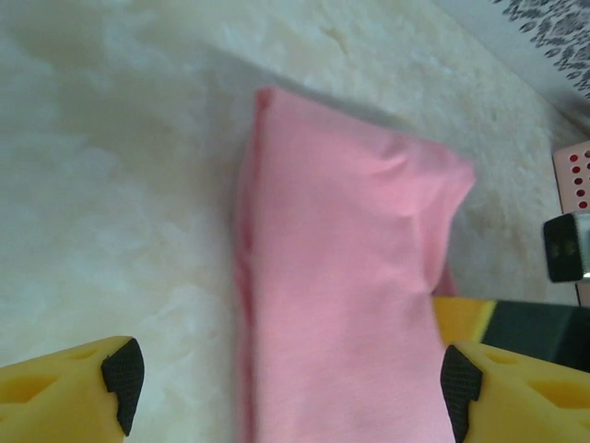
A string stretched from pixel [69, 184] to pixel [322, 295] would measure 5 inches.
Pixel [322, 295] and pixel [69, 184] differ in depth, and the closer of them is pixel [69, 184].
Between pixel [418, 310] and pixel [540, 252], the nearer to the camera turns out to be pixel [418, 310].
When pixel [457, 148] and pixel [206, 407] are compared by camera distance, the farther is pixel [457, 148].
A string stretched from pixel [457, 148] to pixel [354, 241] would measure 8 inches.
Going straight from pixel [418, 310] to pixel [206, 407] covers 5 inches.
From where the picture was taken, pixel [354, 241] is about 8 inches away.
